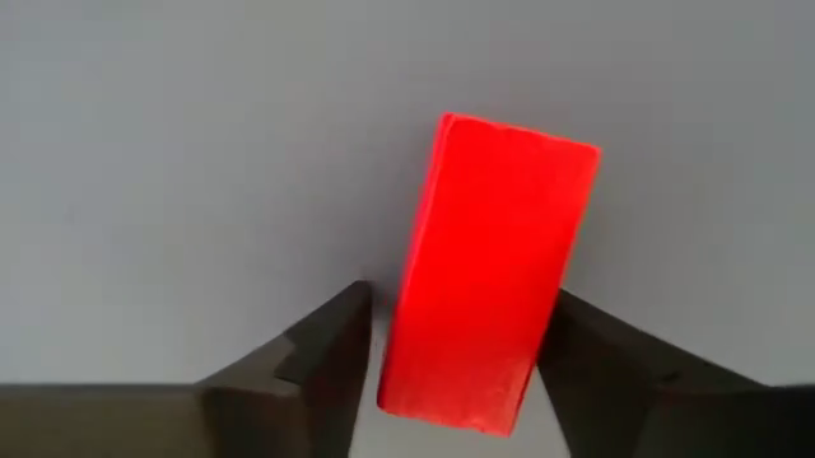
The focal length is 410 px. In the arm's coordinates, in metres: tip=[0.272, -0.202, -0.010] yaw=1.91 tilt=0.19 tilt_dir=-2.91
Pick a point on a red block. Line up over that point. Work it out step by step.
Red block: at (490, 260)
Spot straight below the gripper: (449, 305)
Error right in the image ≈ 0.005 m
Error up in the image ≈ 0.018 m
Image right, in the arm's axes = (cos(yaw), sin(yaw)) = (cos(1.91), sin(1.91)) = (-0.333, 0.943)
Image up, in the arm's axes = (-sin(yaw), cos(yaw)) = (-0.943, -0.333)
Move = error right * image right + error up * image up = 0.005 * (-0.333, 0.943) + 0.018 * (-0.943, -0.333) = (-0.019, -0.001) m
Target = tip + move = (0.272, -0.202) + (-0.019, -0.001) = (0.253, -0.203) m
Distance to move = sqrt((-0.019)^2 + (-0.001)^2) = 0.019 m
Lined up already (within 0.02 m)? 0.019 < 0.02, so yes
